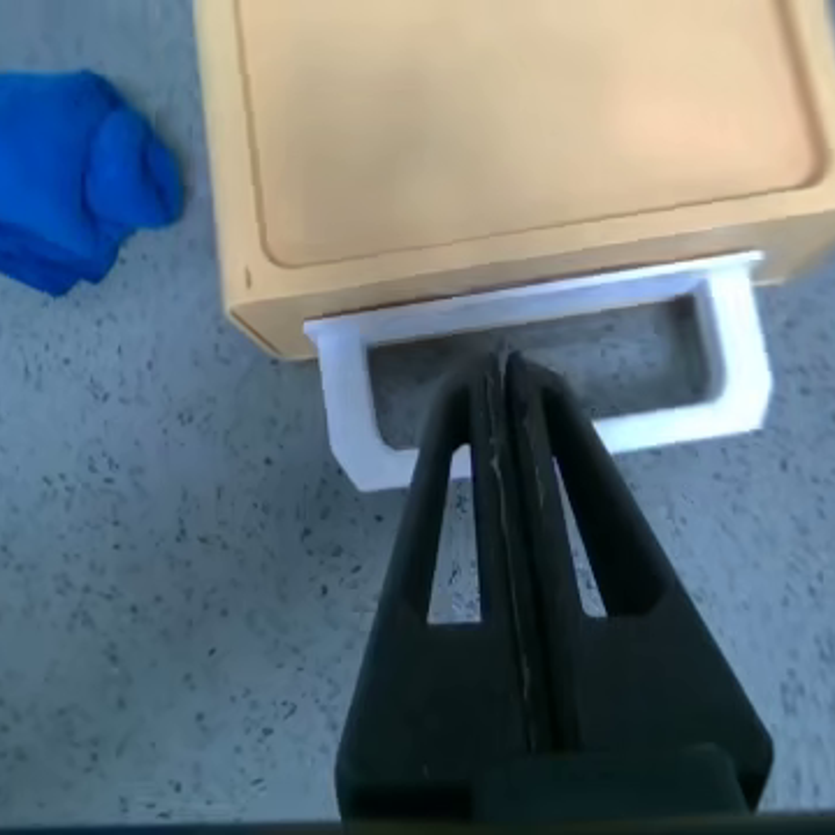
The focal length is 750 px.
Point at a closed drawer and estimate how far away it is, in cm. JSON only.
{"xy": [520, 128], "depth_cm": 22.9}
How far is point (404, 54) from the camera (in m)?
0.235
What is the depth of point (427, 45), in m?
0.235
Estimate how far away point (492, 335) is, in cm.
29.3
